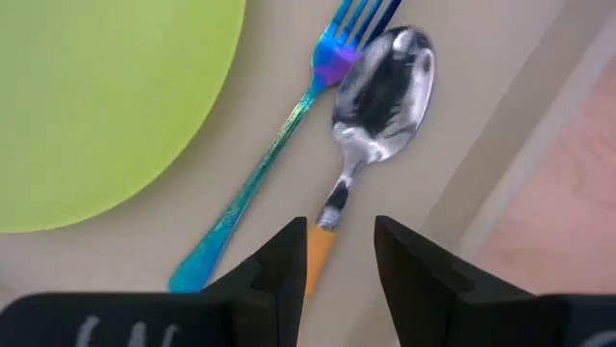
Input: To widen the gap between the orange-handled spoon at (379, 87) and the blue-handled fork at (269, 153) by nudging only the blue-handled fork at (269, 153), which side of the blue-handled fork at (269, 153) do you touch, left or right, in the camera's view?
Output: right
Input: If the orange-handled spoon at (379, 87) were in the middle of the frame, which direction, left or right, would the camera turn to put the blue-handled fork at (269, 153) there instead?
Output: left
